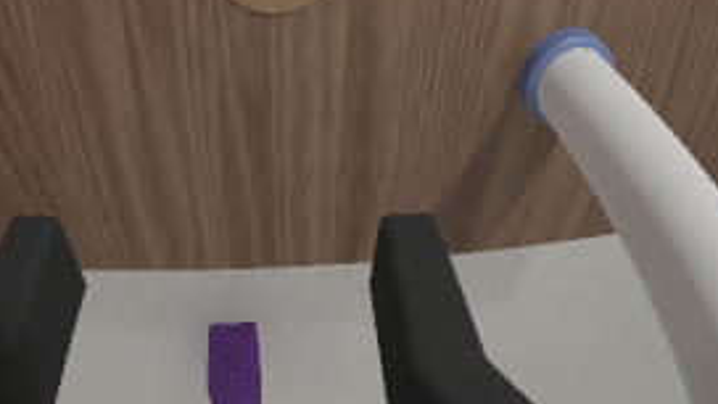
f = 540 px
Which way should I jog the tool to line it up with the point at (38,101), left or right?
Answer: Left.
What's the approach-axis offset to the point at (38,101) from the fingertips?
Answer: 29.4 cm.
